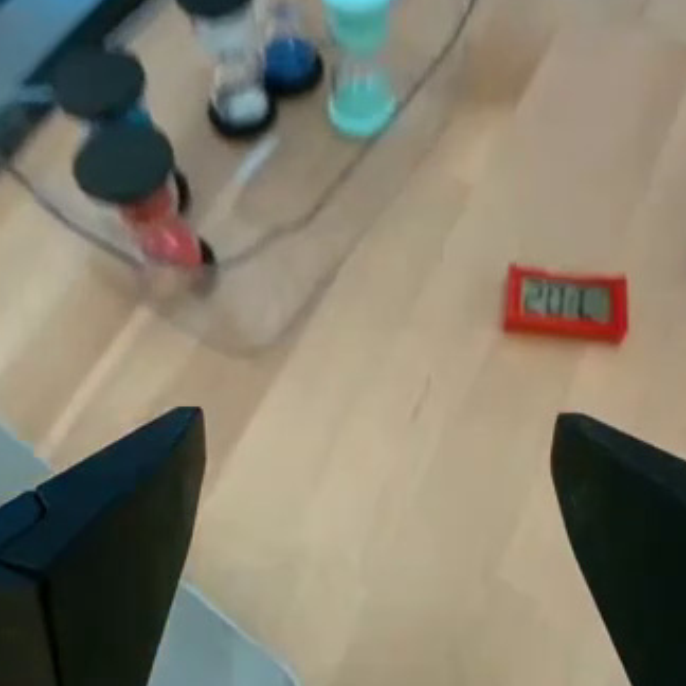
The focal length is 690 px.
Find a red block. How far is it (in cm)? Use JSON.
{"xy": [566, 301], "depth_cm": 36.6}
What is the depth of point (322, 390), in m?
0.36
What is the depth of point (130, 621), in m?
0.08
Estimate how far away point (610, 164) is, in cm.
42.1
